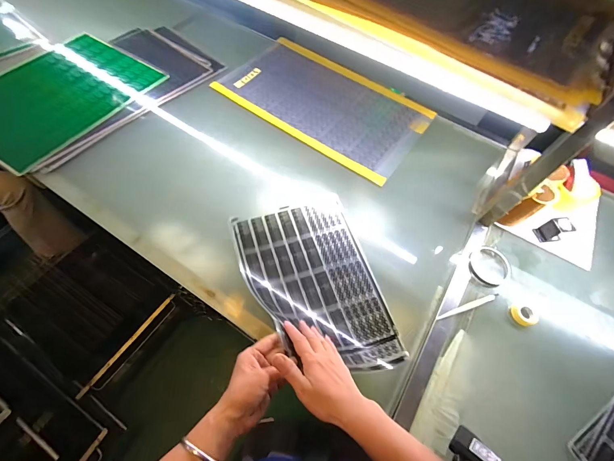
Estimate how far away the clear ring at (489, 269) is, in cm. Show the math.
Endpoints: (468, 267), (510, 267)
Physical size ≈ 8.9 cm
Size in the image = 510 − 468 = 42 px
Focal length ≈ 300 px
Distance = focal length × physical size / size in the image = 300 × 8.9 / 42 = 63.6 cm
